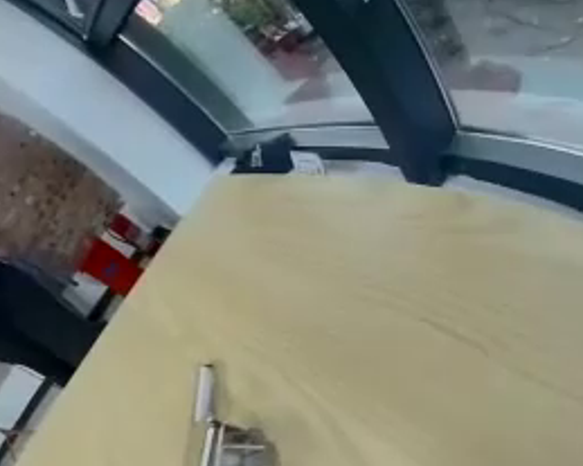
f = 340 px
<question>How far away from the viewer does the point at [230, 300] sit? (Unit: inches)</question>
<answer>11.5 in</answer>
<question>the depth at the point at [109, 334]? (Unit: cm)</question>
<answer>38.8 cm</answer>
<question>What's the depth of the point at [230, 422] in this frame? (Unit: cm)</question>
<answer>20.5 cm</answer>
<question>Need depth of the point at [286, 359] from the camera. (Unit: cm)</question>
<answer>22.1 cm</answer>
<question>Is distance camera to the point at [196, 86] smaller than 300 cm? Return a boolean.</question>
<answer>True</answer>
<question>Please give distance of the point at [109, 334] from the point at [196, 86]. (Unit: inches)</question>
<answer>46.4 in</answer>
